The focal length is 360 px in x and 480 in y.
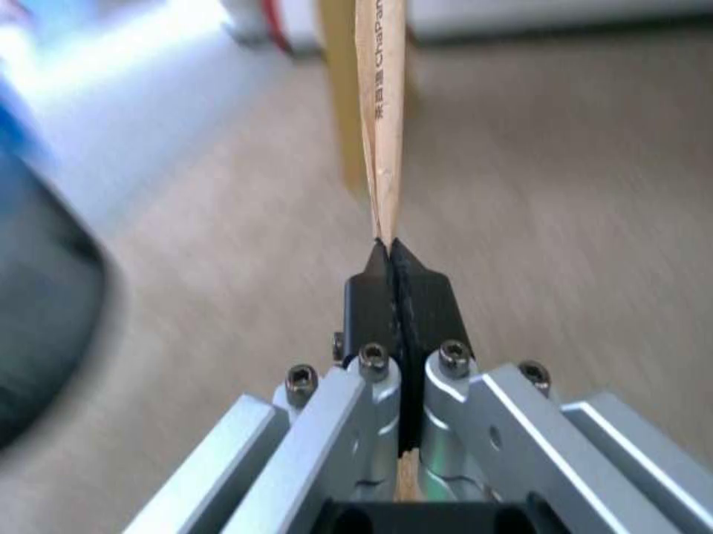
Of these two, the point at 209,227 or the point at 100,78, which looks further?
the point at 100,78

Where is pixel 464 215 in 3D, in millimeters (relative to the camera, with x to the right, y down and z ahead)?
(192, -73, 649)

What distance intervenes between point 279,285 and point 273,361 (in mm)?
128

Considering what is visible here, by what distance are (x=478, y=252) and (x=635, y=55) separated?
2.266 ft

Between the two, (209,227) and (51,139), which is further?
(51,139)

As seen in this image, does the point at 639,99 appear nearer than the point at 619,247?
No

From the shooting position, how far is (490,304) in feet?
1.702

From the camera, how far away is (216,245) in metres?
0.748

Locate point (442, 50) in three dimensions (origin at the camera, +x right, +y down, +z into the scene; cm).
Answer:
(27.3, -53.4, 116.3)

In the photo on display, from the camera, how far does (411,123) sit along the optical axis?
2.957ft

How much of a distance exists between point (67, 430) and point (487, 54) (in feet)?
3.904

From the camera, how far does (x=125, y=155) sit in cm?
117.5

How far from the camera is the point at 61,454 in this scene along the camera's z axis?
515 mm

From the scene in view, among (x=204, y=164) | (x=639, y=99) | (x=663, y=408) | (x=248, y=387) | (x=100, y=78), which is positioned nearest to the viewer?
(x=663, y=408)

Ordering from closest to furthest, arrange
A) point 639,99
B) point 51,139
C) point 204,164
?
point 639,99
point 204,164
point 51,139

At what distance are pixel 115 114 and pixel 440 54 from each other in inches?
51.73

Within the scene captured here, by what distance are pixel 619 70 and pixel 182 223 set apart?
3.537 feet

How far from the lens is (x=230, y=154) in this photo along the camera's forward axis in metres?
1.007

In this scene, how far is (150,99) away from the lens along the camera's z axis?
4.942ft

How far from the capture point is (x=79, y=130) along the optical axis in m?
1.453

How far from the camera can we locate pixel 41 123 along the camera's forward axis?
5.381ft

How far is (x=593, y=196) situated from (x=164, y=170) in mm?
1062

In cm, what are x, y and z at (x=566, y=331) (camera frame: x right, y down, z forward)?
(27.2, 6.1, 46.8)
